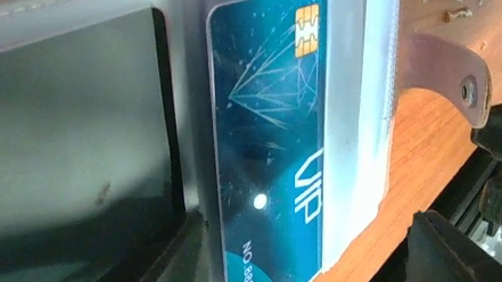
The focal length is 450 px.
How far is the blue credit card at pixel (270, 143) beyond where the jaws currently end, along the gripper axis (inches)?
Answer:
The forward distance from the fingertips along the tool axis to the blue credit card at pixel (270, 143) is 0.6 inches.
